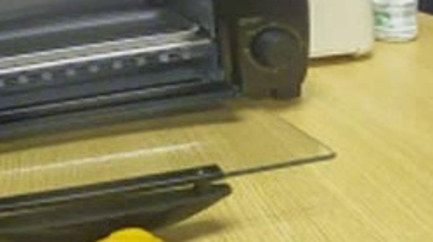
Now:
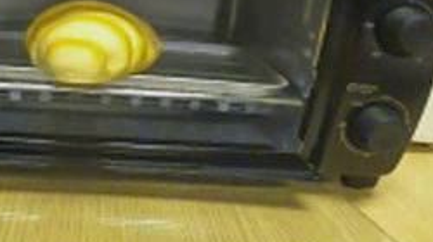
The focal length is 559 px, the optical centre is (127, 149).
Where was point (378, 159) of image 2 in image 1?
[286, 72]
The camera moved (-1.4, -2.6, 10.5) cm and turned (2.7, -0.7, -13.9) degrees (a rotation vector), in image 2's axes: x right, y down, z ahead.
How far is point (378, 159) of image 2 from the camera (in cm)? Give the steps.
In image 1: (286, 72)
Lens distortion: too large to triangulate
Estimated depth ~ 32.4 cm
